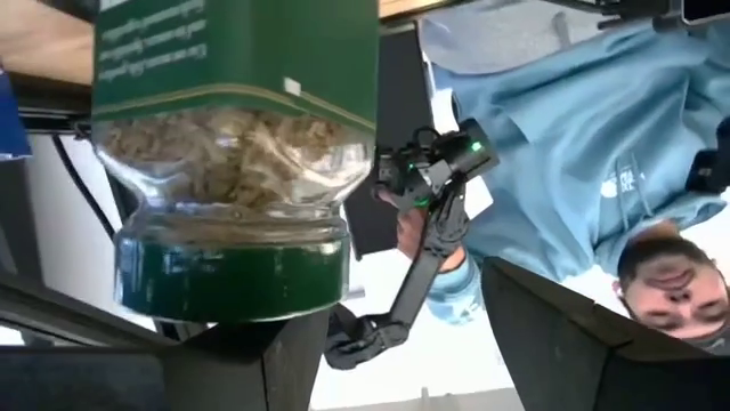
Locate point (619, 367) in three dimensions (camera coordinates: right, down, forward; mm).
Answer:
(37, 23, 53)

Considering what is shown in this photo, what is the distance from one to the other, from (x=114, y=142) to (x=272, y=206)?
0.039 meters

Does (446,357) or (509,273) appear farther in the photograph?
(446,357)

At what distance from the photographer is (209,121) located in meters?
0.071

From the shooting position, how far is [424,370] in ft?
5.756

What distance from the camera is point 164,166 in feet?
0.245

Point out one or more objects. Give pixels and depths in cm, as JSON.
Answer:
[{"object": "jar", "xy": [234, 171], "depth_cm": 7.2}]

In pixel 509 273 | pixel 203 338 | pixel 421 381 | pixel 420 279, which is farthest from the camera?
pixel 421 381

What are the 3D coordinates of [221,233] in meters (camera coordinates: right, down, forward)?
(-0.027, 0.005, 0.069)

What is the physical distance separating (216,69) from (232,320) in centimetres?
4.7

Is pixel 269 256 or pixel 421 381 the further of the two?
pixel 421 381

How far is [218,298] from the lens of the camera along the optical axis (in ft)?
0.219

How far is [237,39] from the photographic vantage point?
2.76 inches

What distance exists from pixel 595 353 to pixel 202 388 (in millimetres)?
58

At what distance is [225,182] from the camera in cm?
7.3

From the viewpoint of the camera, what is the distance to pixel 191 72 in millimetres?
71

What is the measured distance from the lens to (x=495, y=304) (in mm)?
94
